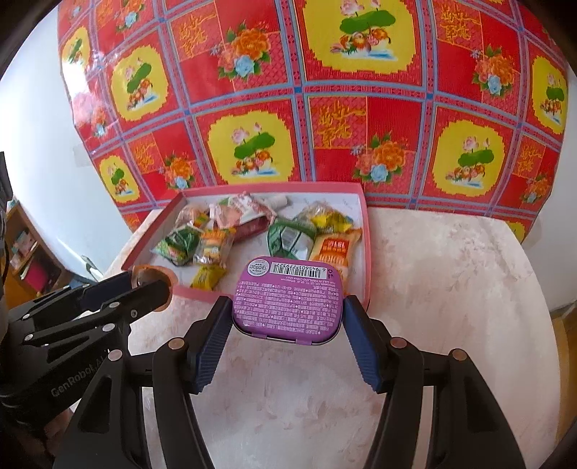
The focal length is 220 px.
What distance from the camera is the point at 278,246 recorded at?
0.22 m

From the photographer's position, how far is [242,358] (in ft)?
0.54

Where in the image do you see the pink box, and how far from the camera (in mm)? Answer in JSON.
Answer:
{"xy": [368, 253], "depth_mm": 188}

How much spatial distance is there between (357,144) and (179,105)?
0.23 metres

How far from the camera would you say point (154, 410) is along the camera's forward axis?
126 millimetres

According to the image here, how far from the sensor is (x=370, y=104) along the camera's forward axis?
19.5 centimetres

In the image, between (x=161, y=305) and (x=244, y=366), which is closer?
(x=161, y=305)

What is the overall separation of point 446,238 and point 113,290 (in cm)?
34.2

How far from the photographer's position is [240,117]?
9.12 inches

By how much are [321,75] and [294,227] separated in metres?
0.17

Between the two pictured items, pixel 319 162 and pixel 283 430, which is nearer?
pixel 283 430

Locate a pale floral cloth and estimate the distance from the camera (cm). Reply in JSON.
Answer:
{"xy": [451, 307], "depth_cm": 16.2}

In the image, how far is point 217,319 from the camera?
9.3 cm

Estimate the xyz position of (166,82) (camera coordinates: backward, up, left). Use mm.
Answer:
(-196, 206, 159)

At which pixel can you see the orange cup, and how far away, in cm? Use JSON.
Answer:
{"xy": [152, 276], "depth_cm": 13.9}

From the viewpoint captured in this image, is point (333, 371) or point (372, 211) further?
point (372, 211)

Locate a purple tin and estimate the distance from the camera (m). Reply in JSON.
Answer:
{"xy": [289, 299], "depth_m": 0.109}

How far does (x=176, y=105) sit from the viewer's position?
0.22 metres

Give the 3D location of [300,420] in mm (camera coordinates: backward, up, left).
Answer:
(-123, -129, -8)

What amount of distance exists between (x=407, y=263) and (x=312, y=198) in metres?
0.15

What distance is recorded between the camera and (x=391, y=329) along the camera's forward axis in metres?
0.16
